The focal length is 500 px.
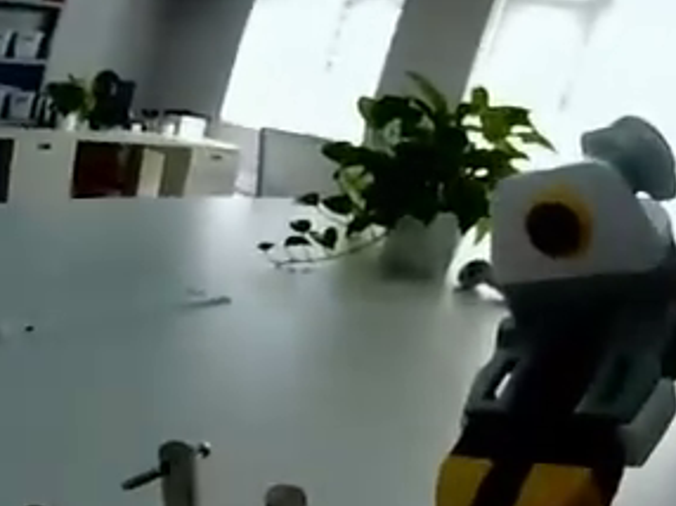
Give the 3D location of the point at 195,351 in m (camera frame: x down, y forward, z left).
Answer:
(0.088, 0.462, 0.140)

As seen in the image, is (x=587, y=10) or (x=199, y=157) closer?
(x=587, y=10)

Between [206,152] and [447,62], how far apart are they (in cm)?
169.4

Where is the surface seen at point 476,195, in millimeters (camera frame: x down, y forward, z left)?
(-101, 828, -232)

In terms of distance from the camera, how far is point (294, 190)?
6.141 ft

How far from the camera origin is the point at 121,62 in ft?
16.04

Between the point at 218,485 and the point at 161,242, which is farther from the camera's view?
the point at 161,242

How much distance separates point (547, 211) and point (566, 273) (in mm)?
27

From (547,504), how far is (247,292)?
0.56m

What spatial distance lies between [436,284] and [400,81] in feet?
7.92

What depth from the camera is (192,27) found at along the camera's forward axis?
195.04 inches

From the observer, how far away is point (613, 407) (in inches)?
5.67

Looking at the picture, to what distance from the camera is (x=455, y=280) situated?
3.067ft

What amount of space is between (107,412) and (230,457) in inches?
4.16

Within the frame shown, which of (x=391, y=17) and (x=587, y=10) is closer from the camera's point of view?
(x=587, y=10)

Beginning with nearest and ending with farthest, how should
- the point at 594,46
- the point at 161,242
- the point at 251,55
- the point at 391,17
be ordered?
the point at 161,242 < the point at 594,46 < the point at 391,17 < the point at 251,55

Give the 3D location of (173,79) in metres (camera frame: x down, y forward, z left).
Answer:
(-1.903, 5.101, 1.887)

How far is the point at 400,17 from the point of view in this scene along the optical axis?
118.84 inches

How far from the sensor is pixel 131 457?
0.30m

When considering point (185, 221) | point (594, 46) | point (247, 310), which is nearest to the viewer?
point (247, 310)

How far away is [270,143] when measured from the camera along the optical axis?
1786 mm

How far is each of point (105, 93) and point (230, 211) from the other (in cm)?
292.8

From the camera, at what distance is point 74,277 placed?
1.892 feet
